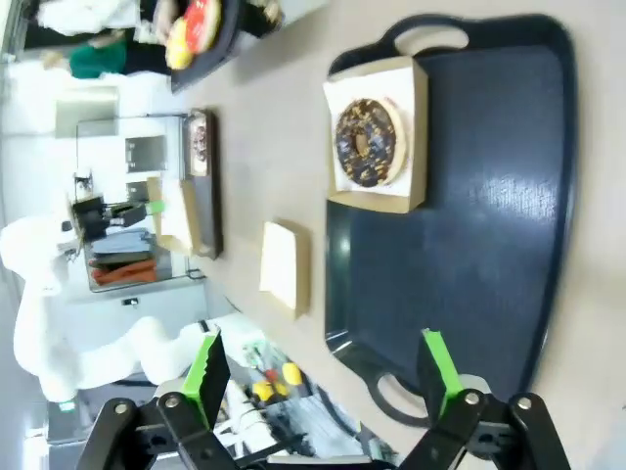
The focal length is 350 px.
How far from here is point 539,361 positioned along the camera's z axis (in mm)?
226

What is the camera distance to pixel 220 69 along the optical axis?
767 mm

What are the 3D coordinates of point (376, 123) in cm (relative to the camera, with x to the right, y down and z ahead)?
(5.9, -11.5, 32.3)

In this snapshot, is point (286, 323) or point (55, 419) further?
point (55, 419)

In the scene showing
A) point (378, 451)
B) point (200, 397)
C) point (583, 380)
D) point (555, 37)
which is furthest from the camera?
point (378, 451)

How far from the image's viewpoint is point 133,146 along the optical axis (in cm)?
375.1

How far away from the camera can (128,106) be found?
3629 millimetres

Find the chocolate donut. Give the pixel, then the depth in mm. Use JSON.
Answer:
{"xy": [370, 142], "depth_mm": 335}

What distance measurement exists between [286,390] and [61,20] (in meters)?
2.360

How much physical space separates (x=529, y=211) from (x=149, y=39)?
3317mm

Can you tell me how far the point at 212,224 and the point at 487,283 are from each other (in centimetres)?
71.1

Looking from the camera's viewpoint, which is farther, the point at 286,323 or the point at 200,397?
the point at 286,323

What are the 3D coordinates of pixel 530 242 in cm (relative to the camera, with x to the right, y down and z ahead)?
(17.3, -0.2, 24.8)

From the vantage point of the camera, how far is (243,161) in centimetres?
70.5

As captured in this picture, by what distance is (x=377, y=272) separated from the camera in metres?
0.408

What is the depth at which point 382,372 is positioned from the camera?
41.2cm

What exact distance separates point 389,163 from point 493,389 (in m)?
0.239

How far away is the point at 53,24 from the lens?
1434mm
